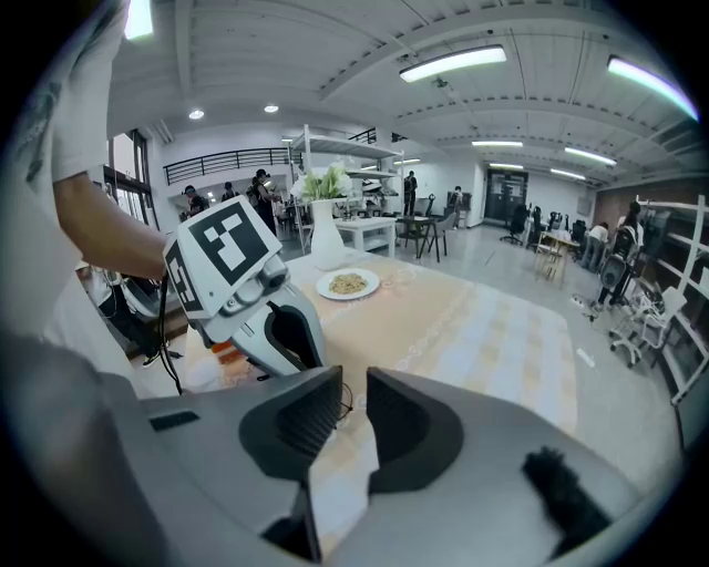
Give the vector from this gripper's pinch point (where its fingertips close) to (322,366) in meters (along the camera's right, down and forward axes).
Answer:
(-0.034, 0.039, 0.066)

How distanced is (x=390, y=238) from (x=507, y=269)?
2.174 meters

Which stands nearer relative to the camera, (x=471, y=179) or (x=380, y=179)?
(x=380, y=179)

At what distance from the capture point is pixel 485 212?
4910 mm

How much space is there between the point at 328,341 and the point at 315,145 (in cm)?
262.8

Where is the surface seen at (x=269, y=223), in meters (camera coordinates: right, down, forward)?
(-1.641, -1.123, 2.720)

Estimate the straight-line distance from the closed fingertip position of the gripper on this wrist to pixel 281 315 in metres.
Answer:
0.101

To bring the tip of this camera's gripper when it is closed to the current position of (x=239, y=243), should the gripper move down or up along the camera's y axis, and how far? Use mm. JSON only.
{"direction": "up", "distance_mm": 87}

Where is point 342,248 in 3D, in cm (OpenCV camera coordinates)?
(-5.1, -11.1, 50.7)

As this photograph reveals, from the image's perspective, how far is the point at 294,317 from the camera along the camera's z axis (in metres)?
0.177

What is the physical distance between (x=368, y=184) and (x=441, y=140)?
3563 millimetres

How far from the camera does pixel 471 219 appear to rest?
185.05 inches

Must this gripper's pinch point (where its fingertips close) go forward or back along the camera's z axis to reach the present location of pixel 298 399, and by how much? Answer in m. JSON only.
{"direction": "back", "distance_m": 0.044}

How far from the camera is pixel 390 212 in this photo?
125.68 inches

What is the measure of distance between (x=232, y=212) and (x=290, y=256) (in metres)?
2.886

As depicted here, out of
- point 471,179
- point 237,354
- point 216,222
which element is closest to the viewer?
point 216,222

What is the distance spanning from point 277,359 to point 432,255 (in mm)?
3172

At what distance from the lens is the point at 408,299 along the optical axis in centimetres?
33.9

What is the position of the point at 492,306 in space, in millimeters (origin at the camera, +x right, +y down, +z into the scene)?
(279, 46, 292)

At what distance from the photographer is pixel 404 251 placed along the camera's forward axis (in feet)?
10.285

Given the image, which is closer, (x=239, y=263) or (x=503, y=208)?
(x=239, y=263)

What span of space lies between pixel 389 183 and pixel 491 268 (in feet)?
8.147

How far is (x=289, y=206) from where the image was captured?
142.90 inches

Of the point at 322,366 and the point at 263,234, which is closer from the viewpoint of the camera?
the point at 263,234

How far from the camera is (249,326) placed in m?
0.134

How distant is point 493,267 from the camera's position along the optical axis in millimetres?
2336

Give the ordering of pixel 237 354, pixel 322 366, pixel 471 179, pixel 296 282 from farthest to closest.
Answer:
pixel 471 179 → pixel 296 282 → pixel 237 354 → pixel 322 366
